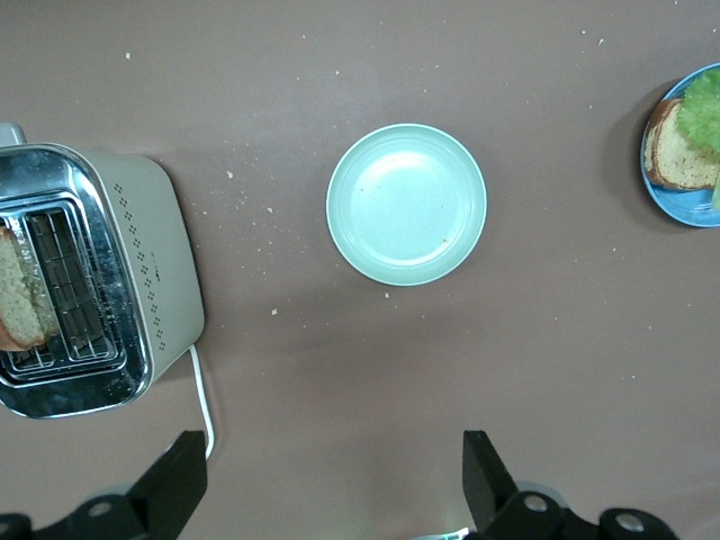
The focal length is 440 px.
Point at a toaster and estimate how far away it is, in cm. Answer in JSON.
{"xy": [93, 216], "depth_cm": 37.7}
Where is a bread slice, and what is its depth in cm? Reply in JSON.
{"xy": [678, 165], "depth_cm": 52.9}
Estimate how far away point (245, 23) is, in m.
0.51
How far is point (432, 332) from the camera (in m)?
0.60
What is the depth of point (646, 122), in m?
0.55
